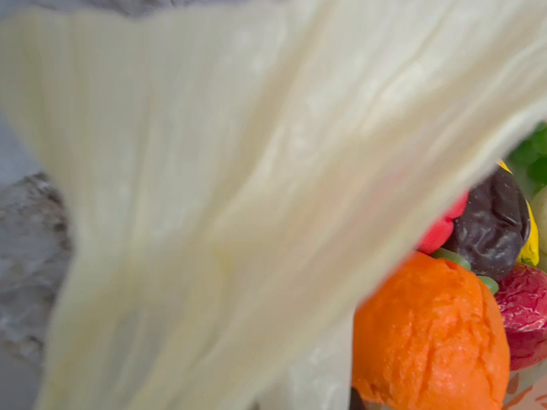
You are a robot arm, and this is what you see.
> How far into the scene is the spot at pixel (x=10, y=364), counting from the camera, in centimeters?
Somewhere near 10.3 centimeters.
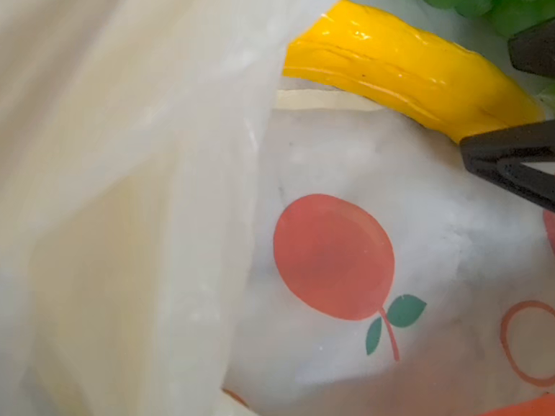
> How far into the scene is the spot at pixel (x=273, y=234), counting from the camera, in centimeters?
Somewhere near 16.3 centimeters.
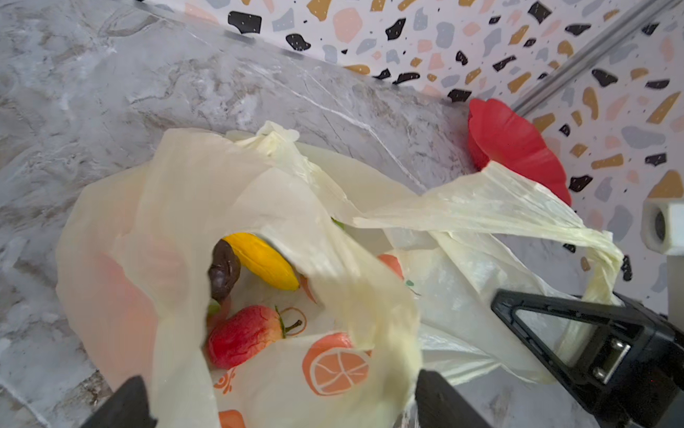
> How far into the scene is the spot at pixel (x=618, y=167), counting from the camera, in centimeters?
Somewhere near 75.8 centimeters.
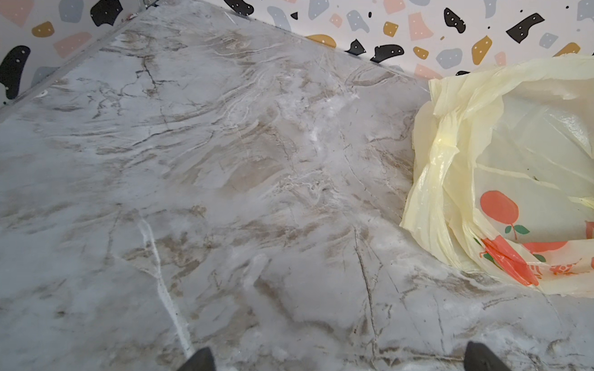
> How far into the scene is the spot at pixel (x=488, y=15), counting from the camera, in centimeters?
Somewhere near 39.7 centimeters.
